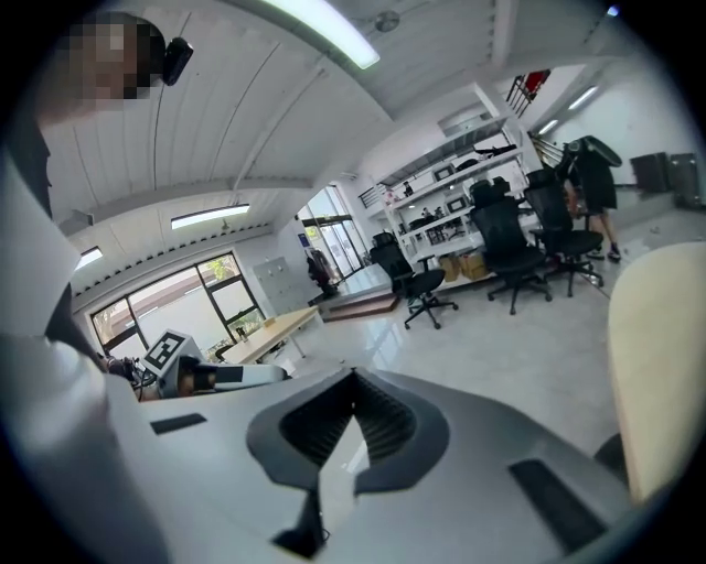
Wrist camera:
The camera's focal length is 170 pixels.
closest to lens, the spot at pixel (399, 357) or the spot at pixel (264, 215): spot at pixel (399, 357)
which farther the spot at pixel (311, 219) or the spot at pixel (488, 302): spot at pixel (311, 219)
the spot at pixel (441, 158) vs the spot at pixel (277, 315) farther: spot at pixel (277, 315)
